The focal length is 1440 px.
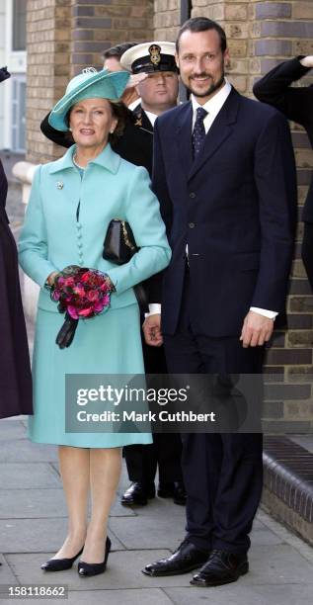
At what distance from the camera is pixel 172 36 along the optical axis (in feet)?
26.8

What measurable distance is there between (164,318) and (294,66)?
52.5 inches

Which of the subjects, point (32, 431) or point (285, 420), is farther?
point (285, 420)

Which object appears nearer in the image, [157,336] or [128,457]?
[157,336]

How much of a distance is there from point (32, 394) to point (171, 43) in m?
1.88

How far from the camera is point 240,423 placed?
17.2 feet

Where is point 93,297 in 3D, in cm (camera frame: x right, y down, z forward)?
(-22, -2, 502)

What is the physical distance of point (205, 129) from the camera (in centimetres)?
521

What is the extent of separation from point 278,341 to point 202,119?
206cm

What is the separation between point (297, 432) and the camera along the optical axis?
7.12 metres

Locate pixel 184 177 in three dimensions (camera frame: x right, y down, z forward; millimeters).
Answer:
(100, -453, 5215)

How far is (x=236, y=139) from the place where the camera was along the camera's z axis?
5.08m

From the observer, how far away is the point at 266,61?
6.80m

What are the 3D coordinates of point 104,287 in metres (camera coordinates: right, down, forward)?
(-0.18, -0.05, 5.06)

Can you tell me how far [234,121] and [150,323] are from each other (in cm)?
84

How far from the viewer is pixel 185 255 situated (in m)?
5.22

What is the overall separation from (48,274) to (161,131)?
2.31 feet

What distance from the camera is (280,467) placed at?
245 inches

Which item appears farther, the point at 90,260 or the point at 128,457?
the point at 128,457

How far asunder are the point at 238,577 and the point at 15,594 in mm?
847

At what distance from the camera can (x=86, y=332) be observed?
17.0ft
